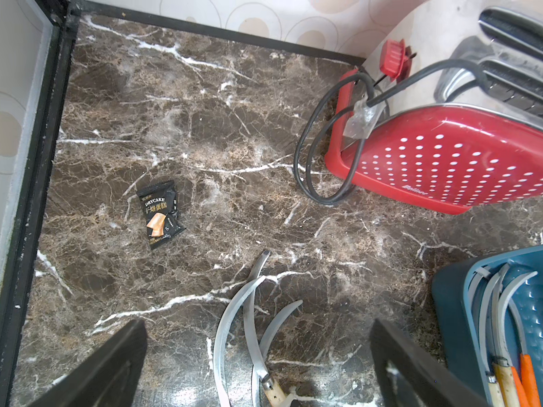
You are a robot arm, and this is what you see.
Horizontally in the image, is the small black snack packet on the left or the right of the blade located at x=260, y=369? left
Measured from the blade, is the small black snack packet up or down in the camera frame? up
Would the robot find the small black snack packet narrow enough for its fingers, which open to 2 cm? (Y/N) N
